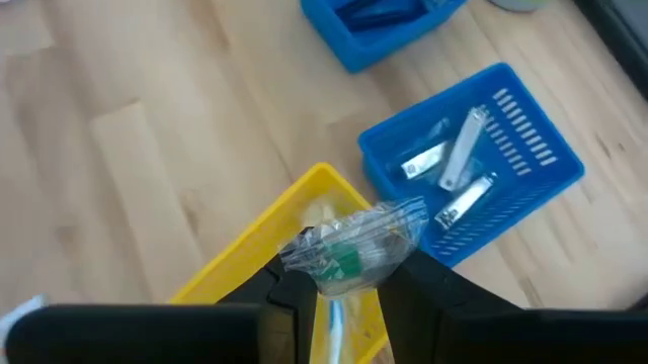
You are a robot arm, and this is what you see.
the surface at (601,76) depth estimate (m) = 0.358
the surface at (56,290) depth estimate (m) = 0.240
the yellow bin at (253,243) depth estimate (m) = 0.236
